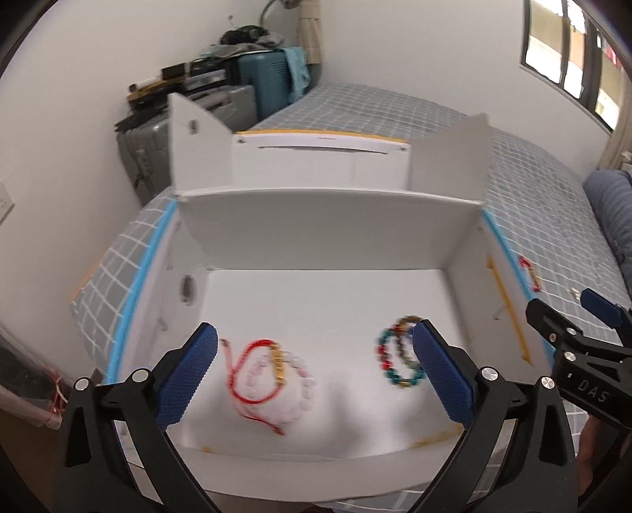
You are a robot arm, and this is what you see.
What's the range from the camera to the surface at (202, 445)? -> 0.165 metres
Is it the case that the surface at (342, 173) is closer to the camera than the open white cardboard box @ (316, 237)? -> no
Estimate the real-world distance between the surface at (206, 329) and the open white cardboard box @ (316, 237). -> 0.177 metres
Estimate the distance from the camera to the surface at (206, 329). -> 0.099 metres
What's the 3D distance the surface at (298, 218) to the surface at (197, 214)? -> 0.104 metres
